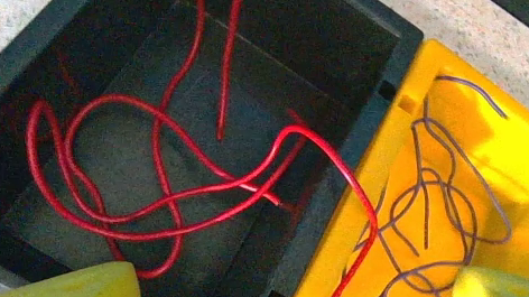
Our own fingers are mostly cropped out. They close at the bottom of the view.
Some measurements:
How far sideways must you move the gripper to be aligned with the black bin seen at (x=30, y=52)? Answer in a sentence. Laterally, the black bin seen at (x=30, y=52) lies away from the gripper tips by 0.084 metres left.
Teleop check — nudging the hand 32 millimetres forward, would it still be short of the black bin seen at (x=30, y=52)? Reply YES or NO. YES
